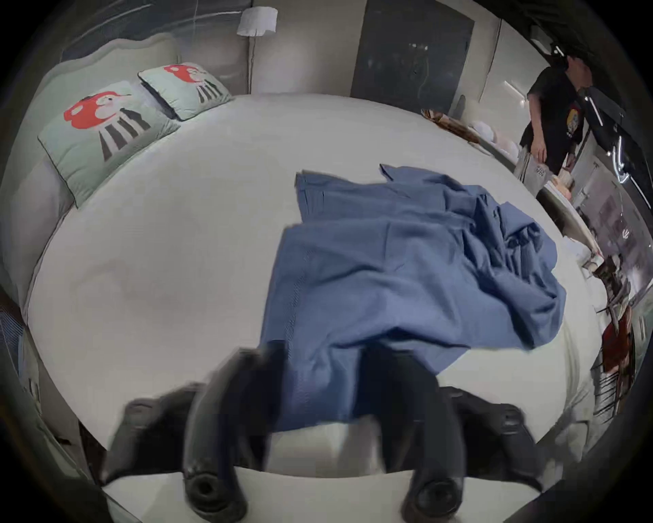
The depth of the surface at (391, 111) is 29 inches.
The depth of the surface at (244, 165) is 10 inches.
The depth of the surface at (205, 137) is 13 inches.
The depth of the surface at (215, 189) is 8 inches.
